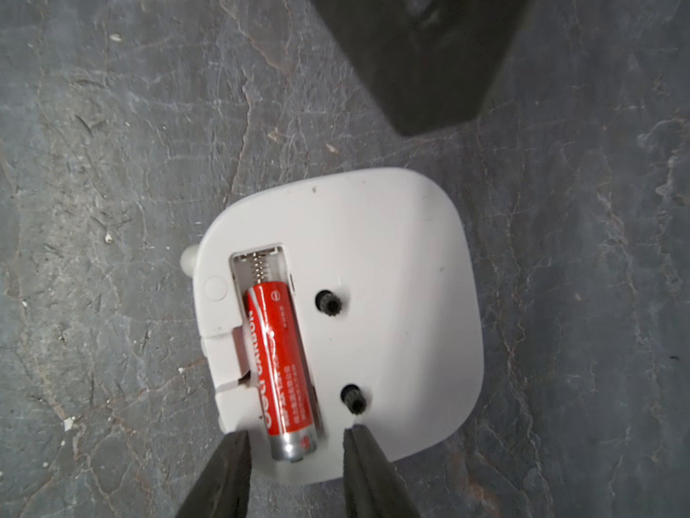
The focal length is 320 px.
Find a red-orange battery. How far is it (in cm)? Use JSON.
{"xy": [283, 397], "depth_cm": 10.0}
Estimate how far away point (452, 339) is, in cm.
10.9
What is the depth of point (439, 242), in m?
0.108
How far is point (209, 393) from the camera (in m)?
0.136
